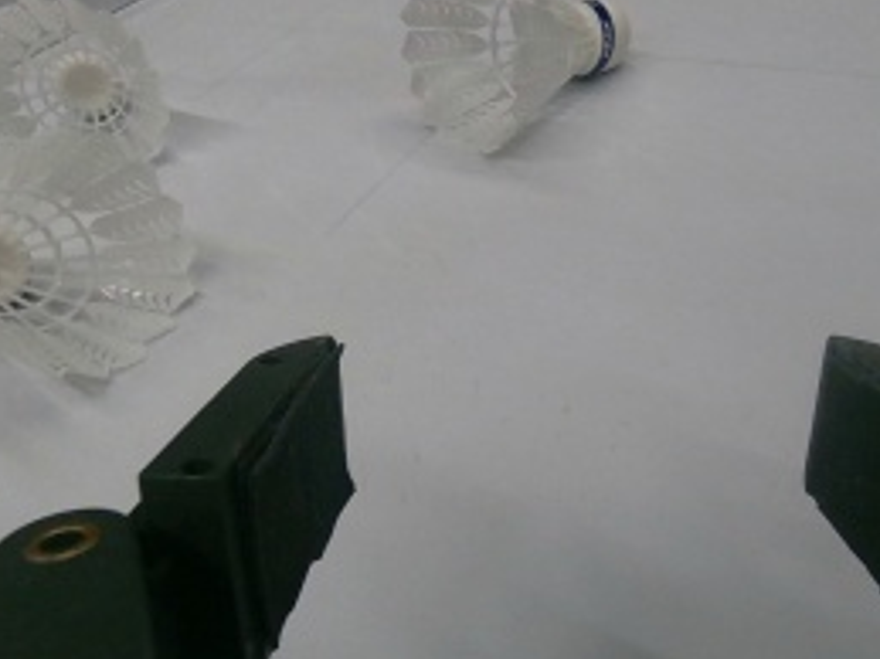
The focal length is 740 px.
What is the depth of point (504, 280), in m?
0.20
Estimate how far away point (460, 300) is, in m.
0.20
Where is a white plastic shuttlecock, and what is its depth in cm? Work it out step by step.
Position in the image: (62, 249)
Opposite edges: (1, 351), (120, 153)
Size in pixels = √((120 - 1)² + (351 - 153)²) = 231 px
Physical size ≈ 6.0 cm
Depth = focal length · physical size / size in pixels = 740 · 6.0 / 231 = 19.2 cm
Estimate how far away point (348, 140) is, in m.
0.27
